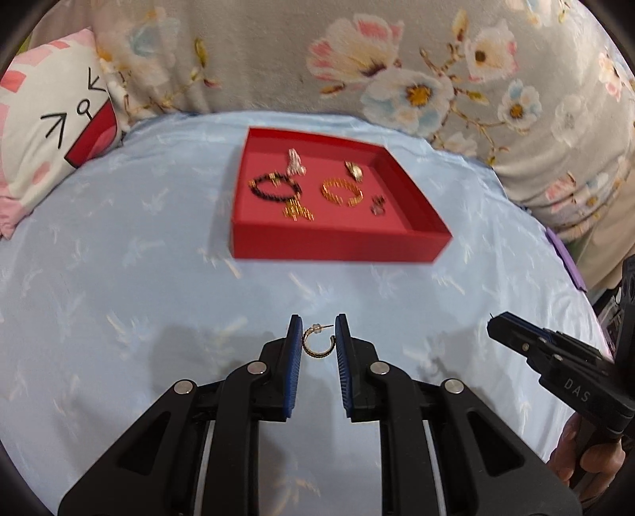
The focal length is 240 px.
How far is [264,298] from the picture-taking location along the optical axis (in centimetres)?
20.6

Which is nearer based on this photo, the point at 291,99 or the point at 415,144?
the point at 291,99

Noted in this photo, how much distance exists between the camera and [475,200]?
1.433 feet

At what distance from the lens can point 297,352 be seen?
0.310ft

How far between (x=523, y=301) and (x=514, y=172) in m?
0.50

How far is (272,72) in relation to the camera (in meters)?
0.39

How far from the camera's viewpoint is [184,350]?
15.6 cm

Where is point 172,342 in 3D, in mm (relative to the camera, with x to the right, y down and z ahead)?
(-113, 66, 157)

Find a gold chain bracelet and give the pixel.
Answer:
[342, 191]

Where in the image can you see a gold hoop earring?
(316, 344)

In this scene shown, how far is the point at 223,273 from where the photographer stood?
0.698 feet

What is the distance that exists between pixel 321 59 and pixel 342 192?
300 millimetres

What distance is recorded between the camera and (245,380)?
6.8 cm

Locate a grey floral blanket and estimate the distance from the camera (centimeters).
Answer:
[357,60], 37.0 centimeters

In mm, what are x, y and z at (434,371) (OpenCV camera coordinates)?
(108, 105, 189)

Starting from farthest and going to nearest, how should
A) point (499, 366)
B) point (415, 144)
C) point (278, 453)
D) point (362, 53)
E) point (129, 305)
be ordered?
point (415, 144) > point (362, 53) > point (499, 366) > point (129, 305) > point (278, 453)

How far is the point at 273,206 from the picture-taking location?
11.49 inches

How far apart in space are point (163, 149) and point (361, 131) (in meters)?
0.40

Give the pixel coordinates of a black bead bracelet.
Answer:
[274,189]

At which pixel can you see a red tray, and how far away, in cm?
[337, 246], 23.4 cm

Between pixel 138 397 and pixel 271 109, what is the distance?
0.55 metres

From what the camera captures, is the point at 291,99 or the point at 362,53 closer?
the point at 362,53
